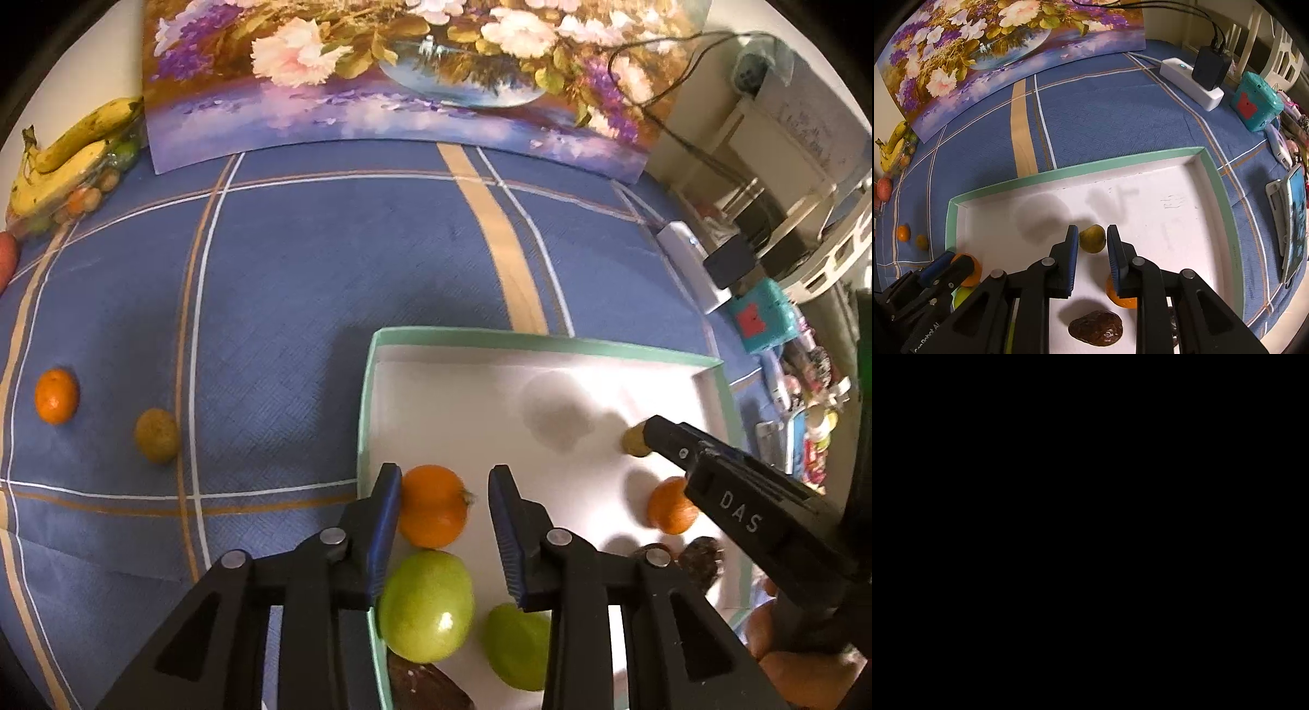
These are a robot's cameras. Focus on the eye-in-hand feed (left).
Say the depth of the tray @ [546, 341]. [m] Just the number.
0.176
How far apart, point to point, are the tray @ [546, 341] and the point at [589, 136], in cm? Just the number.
31.0
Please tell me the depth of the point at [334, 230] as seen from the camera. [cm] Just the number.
19.7
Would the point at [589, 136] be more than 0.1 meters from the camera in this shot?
Yes
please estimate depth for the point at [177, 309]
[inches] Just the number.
6.0
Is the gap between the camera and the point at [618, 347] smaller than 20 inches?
Yes
